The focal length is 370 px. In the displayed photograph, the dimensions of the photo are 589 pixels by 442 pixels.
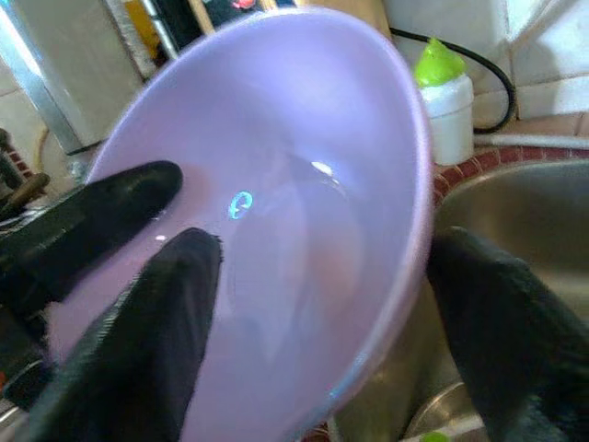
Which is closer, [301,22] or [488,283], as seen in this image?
[488,283]

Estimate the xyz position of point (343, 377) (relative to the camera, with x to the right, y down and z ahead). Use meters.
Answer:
(0.010, 0.032, 0.074)

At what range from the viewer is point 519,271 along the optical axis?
70 mm

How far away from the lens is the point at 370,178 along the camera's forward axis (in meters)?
0.14

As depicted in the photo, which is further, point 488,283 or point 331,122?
point 331,122

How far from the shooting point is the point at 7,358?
0.405 feet

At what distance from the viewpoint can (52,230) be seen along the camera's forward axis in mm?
135

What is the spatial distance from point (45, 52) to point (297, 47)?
0.34m

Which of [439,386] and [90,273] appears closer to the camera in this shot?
[90,273]

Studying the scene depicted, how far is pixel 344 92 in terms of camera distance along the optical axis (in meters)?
0.13

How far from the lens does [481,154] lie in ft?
1.21

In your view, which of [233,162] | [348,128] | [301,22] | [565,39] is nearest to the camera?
[301,22]

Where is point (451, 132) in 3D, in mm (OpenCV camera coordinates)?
(150, -81, 356)

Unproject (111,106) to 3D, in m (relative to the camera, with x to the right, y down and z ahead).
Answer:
(-0.194, -0.116, 0.386)

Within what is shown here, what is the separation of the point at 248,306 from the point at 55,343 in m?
0.07

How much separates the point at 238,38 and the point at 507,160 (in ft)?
1.01

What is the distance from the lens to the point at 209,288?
91mm

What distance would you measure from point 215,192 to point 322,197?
0.168 feet

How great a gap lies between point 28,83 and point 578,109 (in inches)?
22.18

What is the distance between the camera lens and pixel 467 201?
0.35 meters

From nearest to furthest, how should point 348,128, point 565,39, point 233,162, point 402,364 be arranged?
point 348,128
point 233,162
point 402,364
point 565,39

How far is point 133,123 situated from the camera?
0.522 feet
